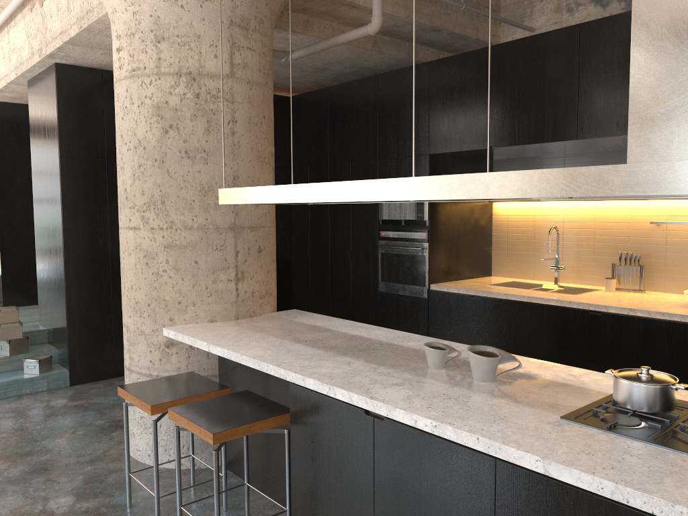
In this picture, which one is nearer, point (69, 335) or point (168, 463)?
point (168, 463)

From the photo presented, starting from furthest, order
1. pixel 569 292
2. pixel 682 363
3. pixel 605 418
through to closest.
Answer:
1. pixel 569 292
2. pixel 682 363
3. pixel 605 418

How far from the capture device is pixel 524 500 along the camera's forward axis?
5.80 ft

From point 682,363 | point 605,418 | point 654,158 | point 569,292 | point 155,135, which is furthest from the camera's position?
point 569,292

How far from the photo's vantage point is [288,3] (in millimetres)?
4796

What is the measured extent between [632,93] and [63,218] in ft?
16.9

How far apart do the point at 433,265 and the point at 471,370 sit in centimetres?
324

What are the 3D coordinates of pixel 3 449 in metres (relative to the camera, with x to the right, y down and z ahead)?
(-2.39, 1.35, 4.18)

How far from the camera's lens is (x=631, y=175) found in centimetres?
169

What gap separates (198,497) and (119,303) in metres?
2.99

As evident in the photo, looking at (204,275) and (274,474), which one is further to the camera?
(204,275)

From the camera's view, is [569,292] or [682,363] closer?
[682,363]

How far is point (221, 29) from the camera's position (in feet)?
11.1

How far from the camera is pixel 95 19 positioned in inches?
167

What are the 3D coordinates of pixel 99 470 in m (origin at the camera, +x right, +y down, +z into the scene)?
(-1.58, 1.37, 3.84)

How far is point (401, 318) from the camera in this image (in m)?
5.94

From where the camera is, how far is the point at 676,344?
400 centimetres

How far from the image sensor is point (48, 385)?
18.2 feet

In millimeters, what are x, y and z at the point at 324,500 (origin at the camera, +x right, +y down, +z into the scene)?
(-84, 1021, 2512)

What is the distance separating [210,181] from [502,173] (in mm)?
2216

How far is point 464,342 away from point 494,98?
2.14 meters

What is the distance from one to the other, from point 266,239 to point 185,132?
2.89 feet

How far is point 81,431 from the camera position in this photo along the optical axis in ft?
14.9
